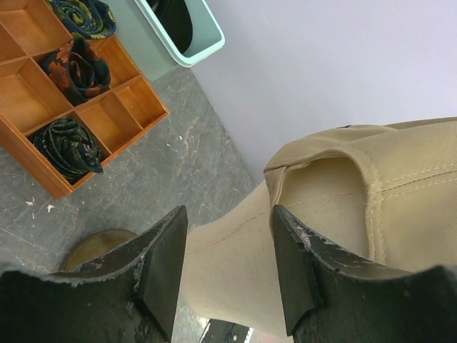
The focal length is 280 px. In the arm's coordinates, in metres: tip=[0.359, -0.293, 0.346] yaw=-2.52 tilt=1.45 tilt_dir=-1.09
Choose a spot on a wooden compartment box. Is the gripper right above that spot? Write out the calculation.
Wooden compartment box: pixel (118, 116)
Where the gripper would land: (24, 274)
Error right in the image: about 0.054 m
Error up in the image: about 0.268 m
Image right, in the arm's axes = (cos(yaw), sin(yaw)) = (cos(-2.52), sin(-2.52)) = (-0.813, -0.582)
Image up, in the arm's axes = (-sin(yaw), cos(yaw)) = (0.582, -0.813)
Move = error right * image right + error up * image up = 0.054 * (-0.813, -0.582) + 0.268 * (0.582, -0.813) = (0.112, -0.249) m
New position = tip + move = (0.359, -0.293) + (0.112, -0.249) = (0.471, -0.542) m
Distance to move = sqrt(0.112^2 + (-0.249)^2) = 0.273 m
Lined up (within 0.02 m)? 0.273 >= 0.02, so no
